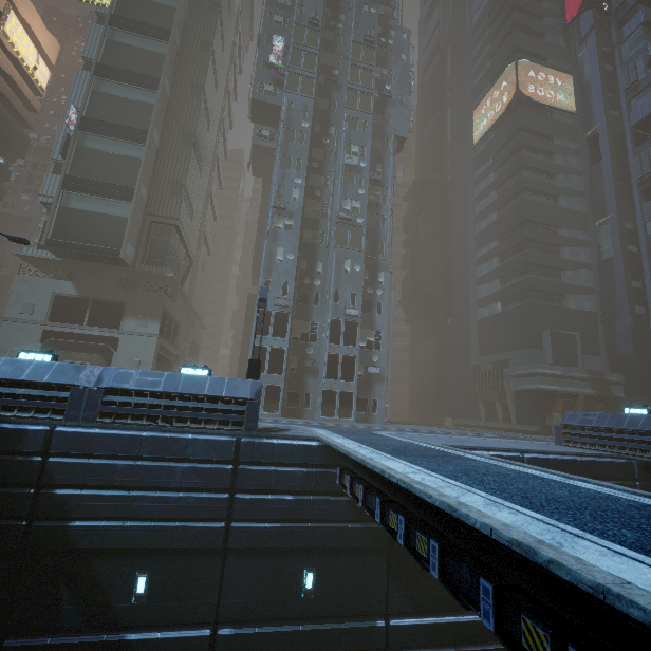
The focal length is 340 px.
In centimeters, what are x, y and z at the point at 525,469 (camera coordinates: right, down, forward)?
(507, 365, 843)

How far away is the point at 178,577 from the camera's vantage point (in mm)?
11111

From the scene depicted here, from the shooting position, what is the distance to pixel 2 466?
10.6 m

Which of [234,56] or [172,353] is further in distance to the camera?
[234,56]

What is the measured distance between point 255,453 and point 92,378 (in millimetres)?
6588

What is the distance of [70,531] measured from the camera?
418 inches

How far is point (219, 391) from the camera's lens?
13023mm

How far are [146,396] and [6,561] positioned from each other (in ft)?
19.5

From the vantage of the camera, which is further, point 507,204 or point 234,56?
point 234,56

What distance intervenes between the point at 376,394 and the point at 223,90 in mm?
46784

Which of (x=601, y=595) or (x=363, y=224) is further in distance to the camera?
(x=363, y=224)

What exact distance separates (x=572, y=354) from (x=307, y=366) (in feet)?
89.2

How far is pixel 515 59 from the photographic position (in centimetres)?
4195

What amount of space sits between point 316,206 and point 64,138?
22.0 meters

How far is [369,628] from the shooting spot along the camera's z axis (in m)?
11.8

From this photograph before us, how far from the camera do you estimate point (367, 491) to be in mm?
9326

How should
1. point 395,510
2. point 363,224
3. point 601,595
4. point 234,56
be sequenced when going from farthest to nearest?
point 234,56
point 363,224
point 395,510
point 601,595

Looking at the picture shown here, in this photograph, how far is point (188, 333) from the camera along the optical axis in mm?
43880

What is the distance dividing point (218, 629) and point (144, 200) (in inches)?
1303

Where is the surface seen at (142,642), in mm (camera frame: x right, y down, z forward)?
(-5670, 9803, 10387)

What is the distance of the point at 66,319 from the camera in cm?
2968

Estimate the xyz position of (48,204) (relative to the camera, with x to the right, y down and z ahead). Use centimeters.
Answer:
(-2560, -1115, 3176)

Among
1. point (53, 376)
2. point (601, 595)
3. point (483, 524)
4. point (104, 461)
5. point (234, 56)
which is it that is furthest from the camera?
point (234, 56)
